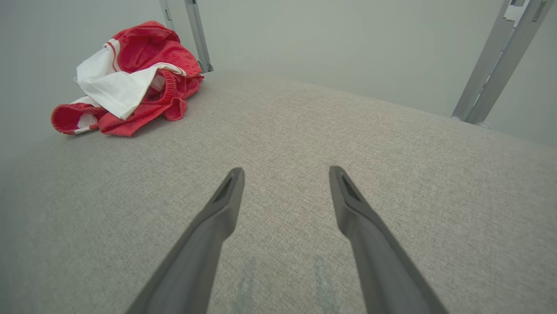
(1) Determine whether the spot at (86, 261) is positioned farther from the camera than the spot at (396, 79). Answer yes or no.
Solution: No.
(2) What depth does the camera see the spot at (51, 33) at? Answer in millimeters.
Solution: The camera is 582 millimeters from the spot at (51, 33).
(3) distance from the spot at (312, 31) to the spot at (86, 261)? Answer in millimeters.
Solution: I get 705 millimeters.
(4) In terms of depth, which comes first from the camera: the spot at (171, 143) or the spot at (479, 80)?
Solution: The spot at (171, 143).
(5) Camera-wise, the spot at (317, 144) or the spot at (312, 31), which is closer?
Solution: Should be the spot at (317, 144).
